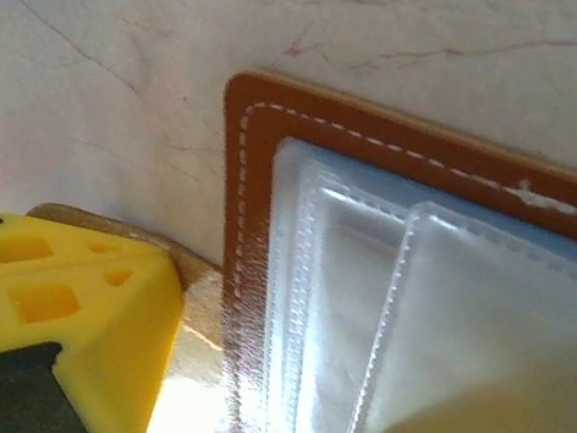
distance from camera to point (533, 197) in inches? ~2.5 in
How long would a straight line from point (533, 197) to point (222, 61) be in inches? ~1.9 in
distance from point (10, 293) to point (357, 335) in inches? ~2.3 in
